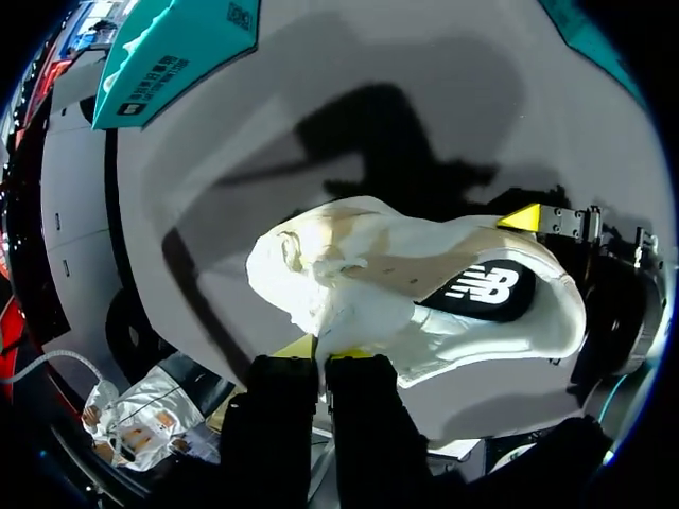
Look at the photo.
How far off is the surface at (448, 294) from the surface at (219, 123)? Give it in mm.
326mm
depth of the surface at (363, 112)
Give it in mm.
177mm
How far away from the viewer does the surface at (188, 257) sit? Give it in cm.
34.1cm
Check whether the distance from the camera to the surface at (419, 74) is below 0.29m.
Yes
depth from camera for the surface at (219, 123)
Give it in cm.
23.6cm
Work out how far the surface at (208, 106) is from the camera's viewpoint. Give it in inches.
9.2in
